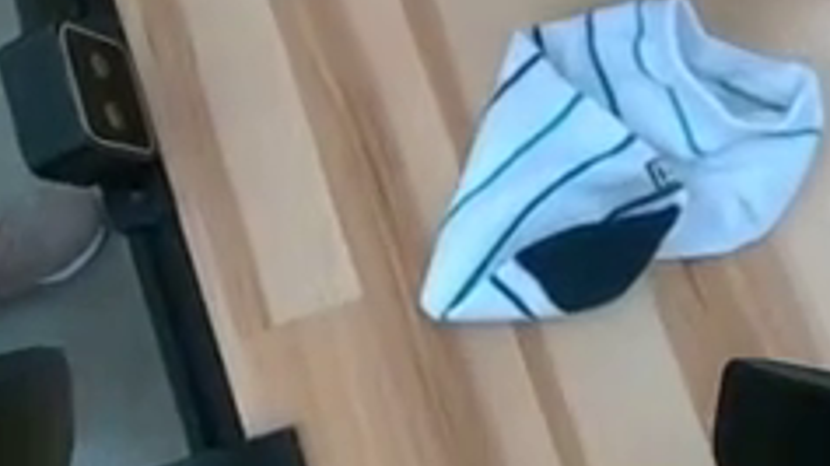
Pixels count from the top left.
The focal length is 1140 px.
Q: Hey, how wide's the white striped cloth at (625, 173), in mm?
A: 90
